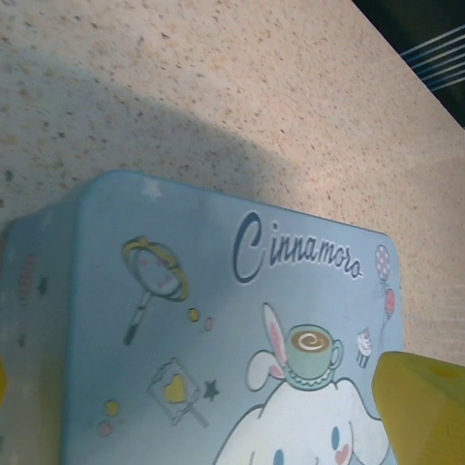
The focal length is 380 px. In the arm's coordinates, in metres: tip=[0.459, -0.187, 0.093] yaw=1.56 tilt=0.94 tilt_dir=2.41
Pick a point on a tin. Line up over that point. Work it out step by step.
Tin: at (201, 320)
Going straight down, the gripper lands at: (177, 368)
Error right in the picture ≈ 0.008 m
Error up in the picture ≈ 0.012 m
Picture right, in the arm's axes = (cos(yaw), sin(yaw)) = (cos(1.56), sin(1.56)) = (0.011, 1.000)
Picture up, in the arm's axes = (-sin(yaw), cos(yaw)) = (-1.000, 0.011)
Move = error right × picture right + error up × picture up = 0.008 × (0.011, 1.000) + 0.012 × (-1.000, 0.011) = (-0.012, 0.008) m
Target = tip + move = (0.459, -0.187) + (-0.012, 0.008) = (0.447, -0.179) m
Length of the move = √((-0.012)² + 0.008²) = 0.014 m
Lined up already (within 0.02 m)? 0.014 < 0.02, so yes
